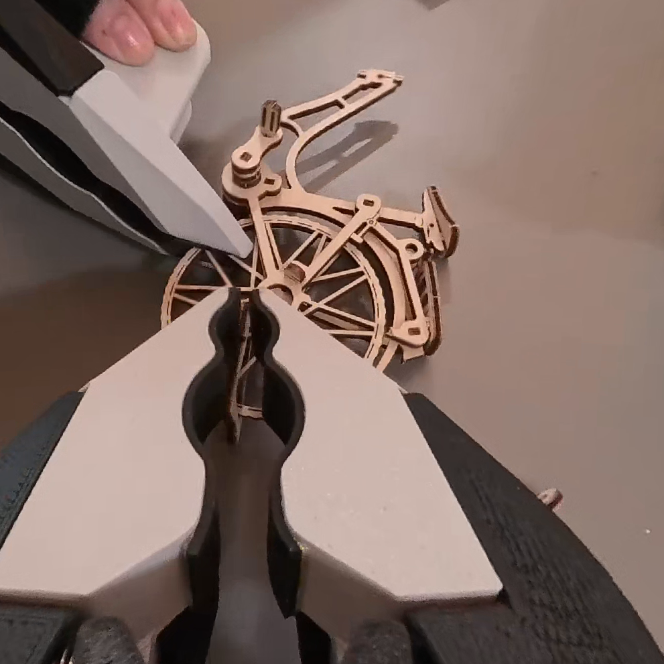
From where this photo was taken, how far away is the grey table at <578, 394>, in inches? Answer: 6.5 in
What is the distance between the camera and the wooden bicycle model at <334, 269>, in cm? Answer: 17.4 cm
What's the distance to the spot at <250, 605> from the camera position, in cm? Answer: 13.9 cm
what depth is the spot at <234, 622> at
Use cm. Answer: 13.8 cm
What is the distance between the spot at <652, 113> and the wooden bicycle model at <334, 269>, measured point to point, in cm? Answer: 12.4 cm
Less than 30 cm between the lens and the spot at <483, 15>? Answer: yep
